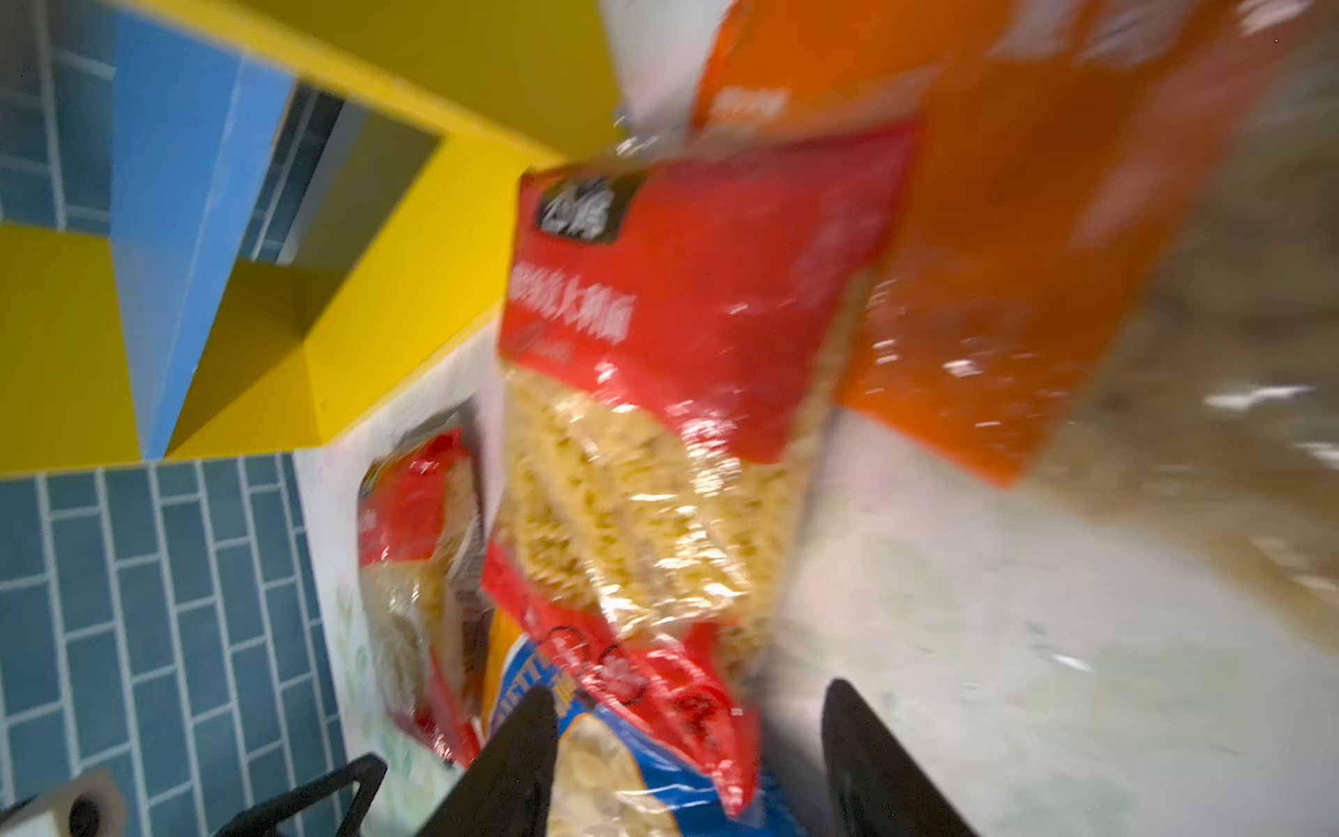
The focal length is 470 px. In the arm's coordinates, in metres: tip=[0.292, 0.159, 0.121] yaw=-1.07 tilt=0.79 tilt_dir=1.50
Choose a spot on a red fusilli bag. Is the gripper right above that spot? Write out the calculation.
Red fusilli bag: at (653, 405)
Going straight down, the gripper lands at: (861, 560)
Offset right in the image ≈ -0.045 m
Offset up in the image ≈ 0.054 m
Image right, in the arm's axes = (cos(yaw), sin(yaw)) = (cos(-1.07), sin(-1.07)) = (0.480, -0.877)
Image up, in the arm's axes = (-sin(yaw), cos(yaw)) = (0.877, 0.480)
Move = offset right · image right + offset up · image up = -0.045 · (0.480, -0.877) + 0.054 · (0.877, 0.480) = (0.026, 0.065) m
Target = tip + move = (0.292, 0.159) + (0.026, 0.065) = (0.318, 0.224) m
Length of the move = √(0.026² + 0.065²) = 0.070 m
Lined up (within 0.02 m)? 0.070 ≥ 0.02, so no
